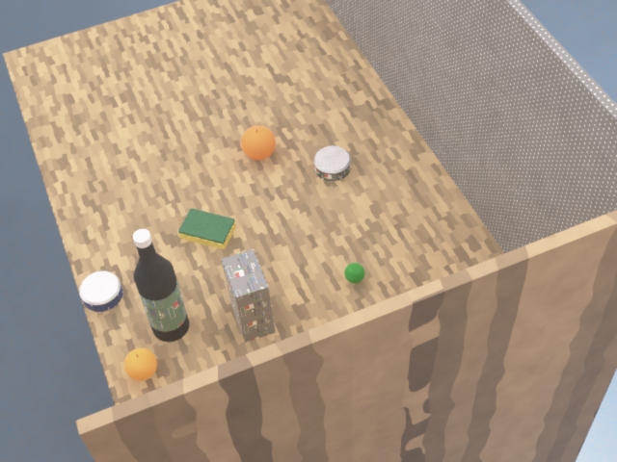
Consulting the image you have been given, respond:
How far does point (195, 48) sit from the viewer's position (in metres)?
2.345

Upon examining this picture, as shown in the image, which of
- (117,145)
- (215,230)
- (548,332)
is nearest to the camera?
(548,332)

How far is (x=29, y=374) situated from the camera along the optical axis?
2.783 metres

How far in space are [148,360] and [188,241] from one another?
1.087ft

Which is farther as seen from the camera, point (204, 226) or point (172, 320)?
point (204, 226)

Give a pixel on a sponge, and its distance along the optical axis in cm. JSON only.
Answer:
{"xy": [207, 228], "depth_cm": 193.5}

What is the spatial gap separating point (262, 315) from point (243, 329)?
0.051 m

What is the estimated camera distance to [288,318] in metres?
1.815

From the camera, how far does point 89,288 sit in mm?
1844

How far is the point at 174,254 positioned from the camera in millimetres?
1930

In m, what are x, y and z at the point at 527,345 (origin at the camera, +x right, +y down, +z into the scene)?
(0.344, 0.179, 1.402)

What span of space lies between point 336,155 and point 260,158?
0.577 feet

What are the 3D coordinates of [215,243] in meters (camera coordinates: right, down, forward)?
(-0.200, 0.026, 1.920)

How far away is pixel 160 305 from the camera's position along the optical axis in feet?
5.548

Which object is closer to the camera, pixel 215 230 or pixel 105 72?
pixel 215 230

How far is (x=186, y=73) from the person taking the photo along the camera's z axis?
228.6 centimetres

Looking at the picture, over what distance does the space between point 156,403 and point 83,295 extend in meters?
0.797

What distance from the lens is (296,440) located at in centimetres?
132.0

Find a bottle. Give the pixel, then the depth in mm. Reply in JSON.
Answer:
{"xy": [159, 291], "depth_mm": 1656}
